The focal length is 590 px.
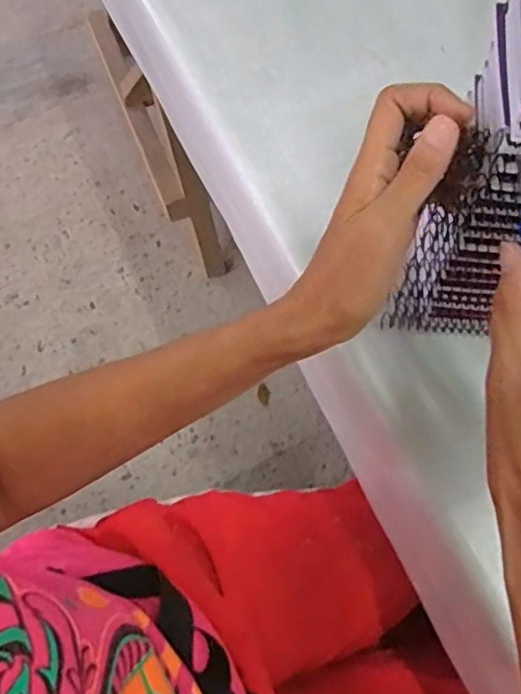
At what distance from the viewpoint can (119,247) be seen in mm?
1318

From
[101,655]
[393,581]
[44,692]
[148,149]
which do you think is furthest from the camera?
[148,149]

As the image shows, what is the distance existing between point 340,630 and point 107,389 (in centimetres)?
37.0

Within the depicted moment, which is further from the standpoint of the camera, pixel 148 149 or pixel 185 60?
pixel 148 149

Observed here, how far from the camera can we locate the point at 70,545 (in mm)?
512

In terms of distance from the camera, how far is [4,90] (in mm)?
1374

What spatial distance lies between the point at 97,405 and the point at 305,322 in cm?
12.8

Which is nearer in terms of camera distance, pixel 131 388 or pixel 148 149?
pixel 131 388

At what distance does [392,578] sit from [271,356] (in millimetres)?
370

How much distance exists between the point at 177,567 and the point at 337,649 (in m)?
0.183

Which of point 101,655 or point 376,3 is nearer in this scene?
point 101,655

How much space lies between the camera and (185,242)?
1314mm

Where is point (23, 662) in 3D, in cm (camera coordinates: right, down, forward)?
(-9.4, 12.2, 25.7)

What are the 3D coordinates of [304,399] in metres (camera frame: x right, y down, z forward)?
(0.090, 0.098, 1.235)

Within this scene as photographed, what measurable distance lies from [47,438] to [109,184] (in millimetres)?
1121

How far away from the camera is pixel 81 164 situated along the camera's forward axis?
1.355 m

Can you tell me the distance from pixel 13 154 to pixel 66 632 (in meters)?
1.333

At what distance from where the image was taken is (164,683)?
1.174 feet

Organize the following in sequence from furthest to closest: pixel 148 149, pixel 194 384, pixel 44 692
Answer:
pixel 148 149, pixel 194 384, pixel 44 692

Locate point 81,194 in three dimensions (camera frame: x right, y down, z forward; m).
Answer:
(-0.423, -0.363, 1.344)

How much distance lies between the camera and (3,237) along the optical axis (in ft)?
4.215

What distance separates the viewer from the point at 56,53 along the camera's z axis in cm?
138.4

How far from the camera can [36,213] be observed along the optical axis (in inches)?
52.00
